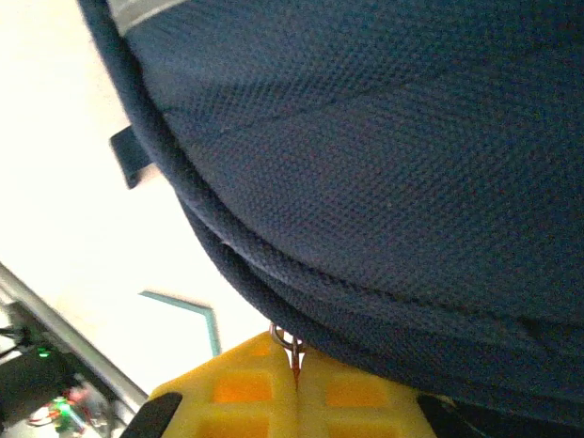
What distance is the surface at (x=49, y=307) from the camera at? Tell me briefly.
That's 0.399 m.
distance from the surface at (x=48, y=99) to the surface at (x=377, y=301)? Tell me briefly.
I'd say 0.325 m.
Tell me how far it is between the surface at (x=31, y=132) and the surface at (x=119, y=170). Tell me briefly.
It's about 0.126 m.
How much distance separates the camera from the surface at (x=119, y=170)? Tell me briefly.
0.259 m from the camera.
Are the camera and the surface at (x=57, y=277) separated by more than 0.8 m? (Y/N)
N.
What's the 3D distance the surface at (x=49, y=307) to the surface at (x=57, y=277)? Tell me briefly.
0.059 m or so.
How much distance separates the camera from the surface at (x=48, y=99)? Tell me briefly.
The depth is 0.288 m.
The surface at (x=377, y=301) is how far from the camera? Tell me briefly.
Looks like 0.061 m.
